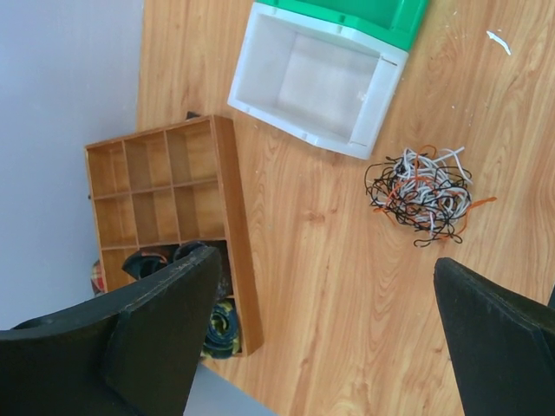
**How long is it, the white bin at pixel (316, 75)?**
~0.185 m

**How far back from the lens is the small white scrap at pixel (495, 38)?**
~0.368 m

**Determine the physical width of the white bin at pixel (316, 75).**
~0.119 m

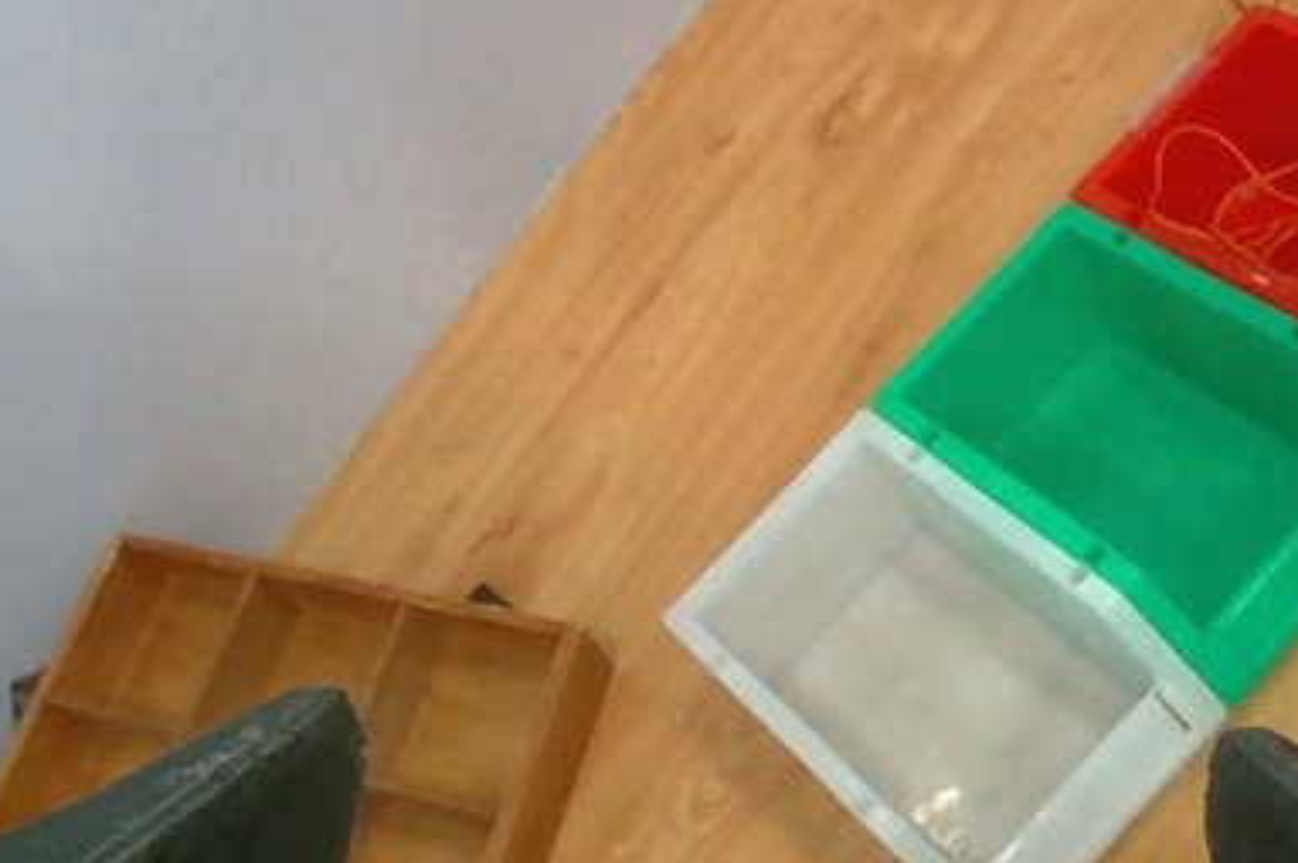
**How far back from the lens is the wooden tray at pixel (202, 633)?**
~0.734 m

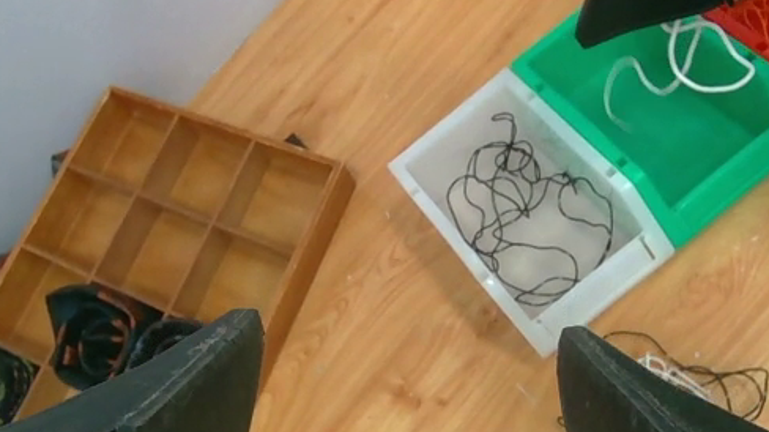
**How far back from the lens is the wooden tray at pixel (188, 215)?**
~0.621 m

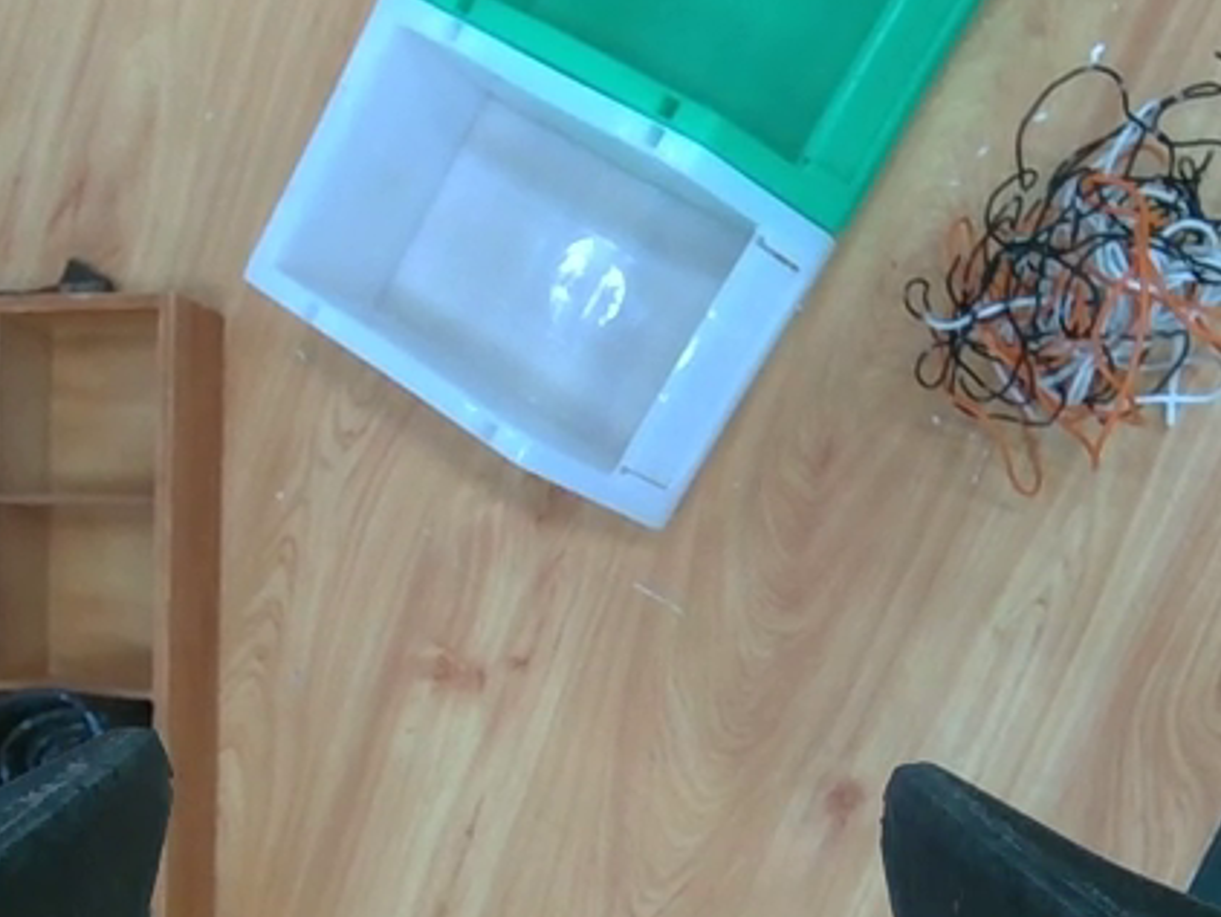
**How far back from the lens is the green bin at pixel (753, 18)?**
~0.473 m

